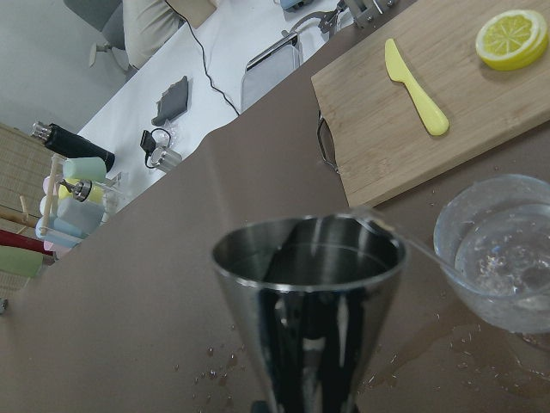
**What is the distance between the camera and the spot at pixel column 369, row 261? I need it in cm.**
18.4 centimeters

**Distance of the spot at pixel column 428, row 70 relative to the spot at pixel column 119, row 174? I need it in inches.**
36.7 inches

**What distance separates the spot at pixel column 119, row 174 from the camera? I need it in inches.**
45.3 inches

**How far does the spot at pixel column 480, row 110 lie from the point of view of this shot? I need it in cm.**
40.8 centimeters

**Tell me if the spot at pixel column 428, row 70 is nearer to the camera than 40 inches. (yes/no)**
yes

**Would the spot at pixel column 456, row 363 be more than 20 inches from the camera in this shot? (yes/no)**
no

